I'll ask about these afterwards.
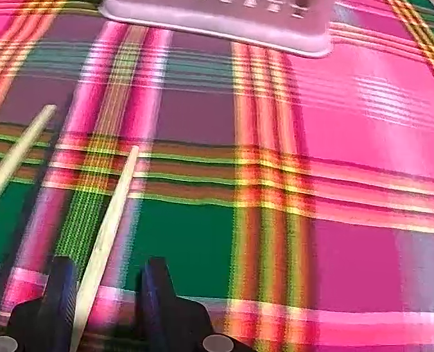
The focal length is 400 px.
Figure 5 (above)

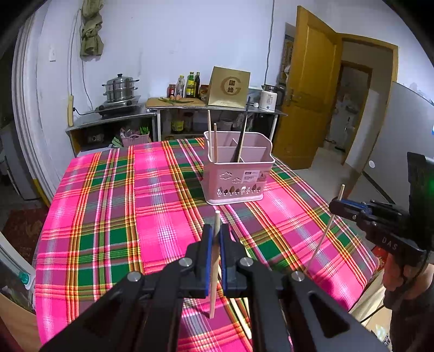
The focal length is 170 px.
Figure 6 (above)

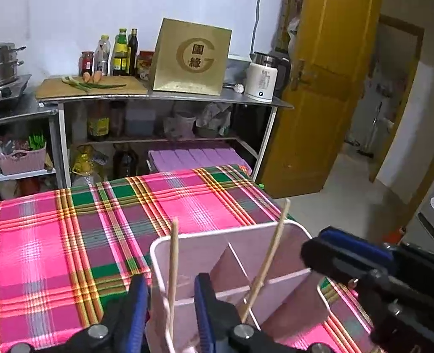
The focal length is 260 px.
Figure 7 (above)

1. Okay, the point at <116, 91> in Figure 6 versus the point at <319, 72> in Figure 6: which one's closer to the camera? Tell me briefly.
That would be the point at <116, 91> in Figure 6.
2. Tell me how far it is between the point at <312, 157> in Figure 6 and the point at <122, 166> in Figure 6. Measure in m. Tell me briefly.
roughly 2.270 metres
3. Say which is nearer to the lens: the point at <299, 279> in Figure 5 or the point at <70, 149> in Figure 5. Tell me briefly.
The point at <299, 279> in Figure 5 is nearer the lens.
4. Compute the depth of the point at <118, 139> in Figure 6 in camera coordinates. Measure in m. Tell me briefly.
The camera is 1.126 metres from the point at <118, 139> in Figure 6.
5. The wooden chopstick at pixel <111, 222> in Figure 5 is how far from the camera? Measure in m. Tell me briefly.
Somewhere near 0.138 metres.
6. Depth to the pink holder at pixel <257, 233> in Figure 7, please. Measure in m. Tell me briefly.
The camera is 0.230 metres from the pink holder at pixel <257, 233> in Figure 7.
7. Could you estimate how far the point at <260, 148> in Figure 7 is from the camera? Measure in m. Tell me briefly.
1.431 metres.
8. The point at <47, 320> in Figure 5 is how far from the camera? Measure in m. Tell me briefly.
Its depth is about 0.082 metres.
